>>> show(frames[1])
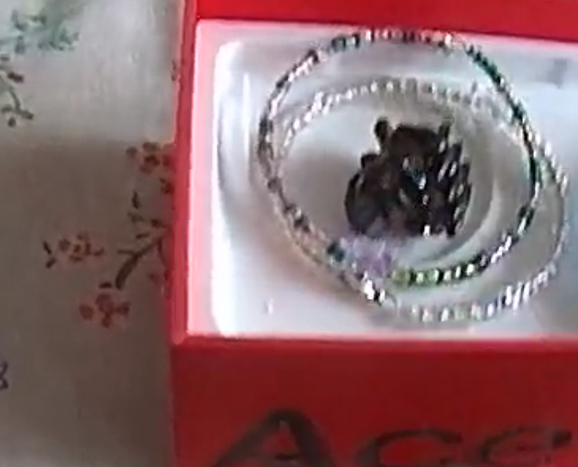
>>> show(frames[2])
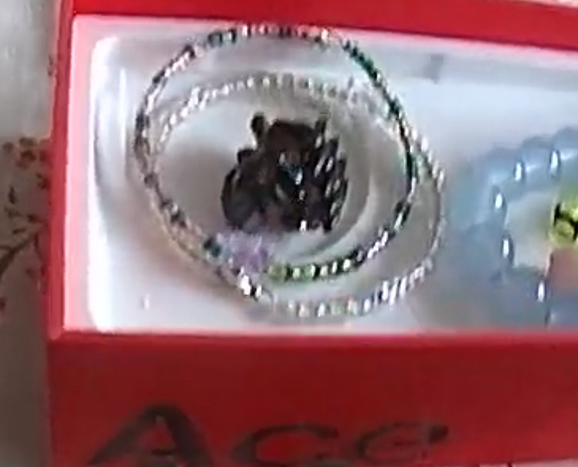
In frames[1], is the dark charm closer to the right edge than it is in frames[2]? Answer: yes
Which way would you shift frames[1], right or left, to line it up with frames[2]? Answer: left
